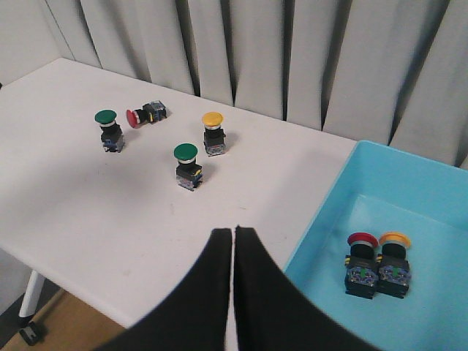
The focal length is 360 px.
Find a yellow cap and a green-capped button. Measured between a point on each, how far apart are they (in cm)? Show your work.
Yellow cap: at (212, 118), depth ≈ 64.7 cm
Green-capped button: at (104, 116), depth ≈ 66.0 cm
Offset in the image plane ≈ 19.7 cm
Depth offset = 66.0 − 64.7 = 1.3 cm
Straight-line distance = √(offset in the image plane² + depth offset²) = √(19.7² + 1.3²) = 19.7 cm
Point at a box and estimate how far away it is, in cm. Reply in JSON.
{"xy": [387, 189], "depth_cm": 56.0}
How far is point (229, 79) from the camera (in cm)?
77.3
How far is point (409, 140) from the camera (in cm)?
64.5
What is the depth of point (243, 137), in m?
0.724
